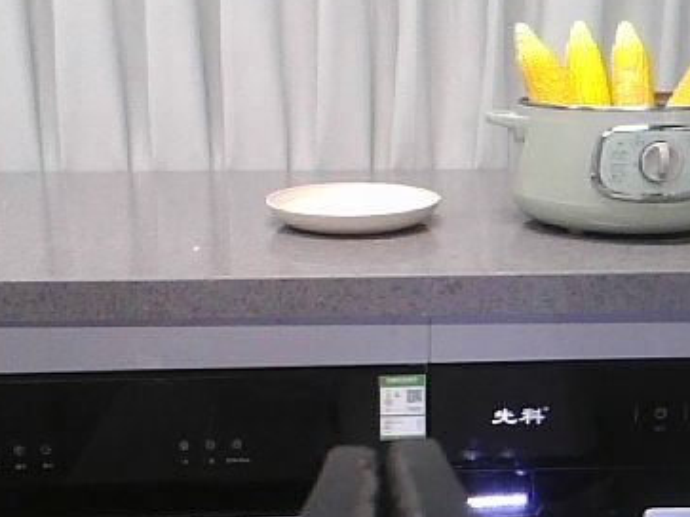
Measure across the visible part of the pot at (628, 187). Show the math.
Actual size ~ 12.2 cm
Endpoints: (628, 107), (628, 232)
Size in the image = 232 - 107 = 125 px
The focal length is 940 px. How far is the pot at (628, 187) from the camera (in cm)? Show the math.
Depth = focal length * actual size / size in the image = 940 * 12.2 / 125 = 91.7 cm
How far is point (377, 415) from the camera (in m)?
0.86
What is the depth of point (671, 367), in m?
0.85
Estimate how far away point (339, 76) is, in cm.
141.5
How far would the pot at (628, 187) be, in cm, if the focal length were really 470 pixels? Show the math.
Depth = focal length * actual size / size in the image = 470 * 12.2 / 125 = 45.9 cm
